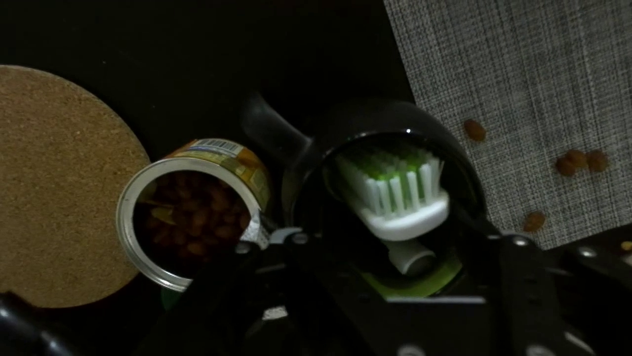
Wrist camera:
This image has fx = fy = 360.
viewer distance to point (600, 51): 0.242 m
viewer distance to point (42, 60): 0.242 m
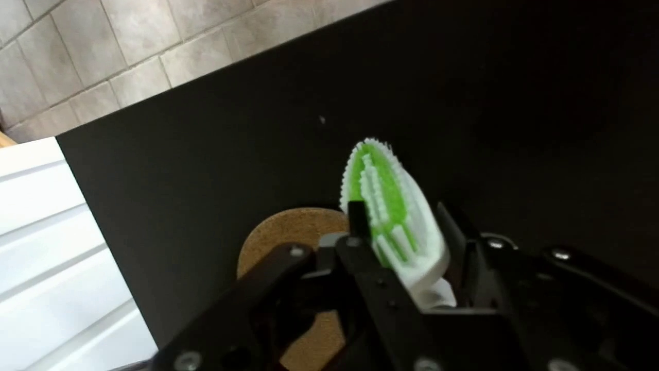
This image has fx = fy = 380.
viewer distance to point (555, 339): 0.076 m
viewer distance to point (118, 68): 1.492 m
